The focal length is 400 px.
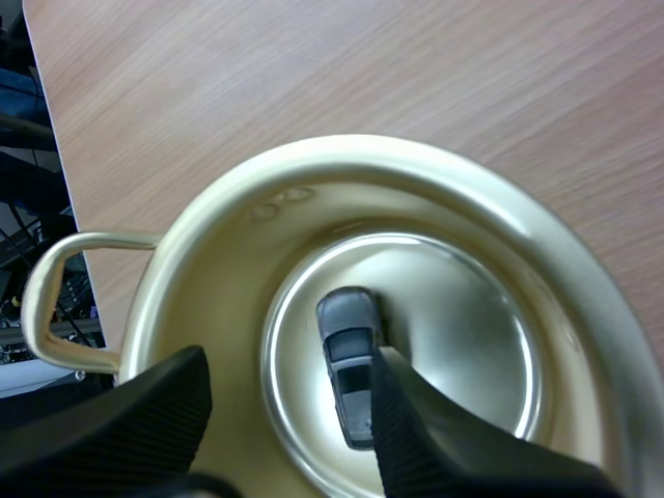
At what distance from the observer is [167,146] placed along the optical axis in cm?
24.0

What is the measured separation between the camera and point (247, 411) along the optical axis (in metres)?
0.191

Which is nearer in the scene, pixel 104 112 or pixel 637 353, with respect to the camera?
pixel 637 353

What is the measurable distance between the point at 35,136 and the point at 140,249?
0.789 m

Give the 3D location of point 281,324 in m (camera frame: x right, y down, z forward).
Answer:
(-0.026, 0.035, 0.198)

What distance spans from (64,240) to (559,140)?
0.601 feet

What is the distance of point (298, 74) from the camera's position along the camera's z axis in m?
0.205

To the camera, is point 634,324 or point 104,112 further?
point 104,112

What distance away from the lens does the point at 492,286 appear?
0.159 m

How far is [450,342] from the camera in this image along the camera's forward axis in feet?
0.544

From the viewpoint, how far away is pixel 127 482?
0.081 meters

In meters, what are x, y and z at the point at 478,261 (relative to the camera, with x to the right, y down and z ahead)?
(0.057, 0.003, 0.160)

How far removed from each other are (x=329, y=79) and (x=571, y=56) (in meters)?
0.104

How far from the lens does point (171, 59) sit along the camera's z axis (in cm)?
24.2

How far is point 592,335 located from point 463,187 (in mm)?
47

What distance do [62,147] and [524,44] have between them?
0.294 metres

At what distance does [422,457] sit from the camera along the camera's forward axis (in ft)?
0.238

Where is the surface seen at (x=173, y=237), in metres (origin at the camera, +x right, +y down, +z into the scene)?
(-0.057, -0.006, 0.142)

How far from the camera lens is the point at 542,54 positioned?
6.27 inches

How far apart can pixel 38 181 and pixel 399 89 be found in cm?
114.3

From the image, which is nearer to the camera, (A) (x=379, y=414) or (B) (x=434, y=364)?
(A) (x=379, y=414)

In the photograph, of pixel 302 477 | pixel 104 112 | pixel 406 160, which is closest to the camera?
pixel 406 160

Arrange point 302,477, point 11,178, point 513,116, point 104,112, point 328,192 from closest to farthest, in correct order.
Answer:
point 328,192 → point 513,116 → point 302,477 → point 104,112 → point 11,178
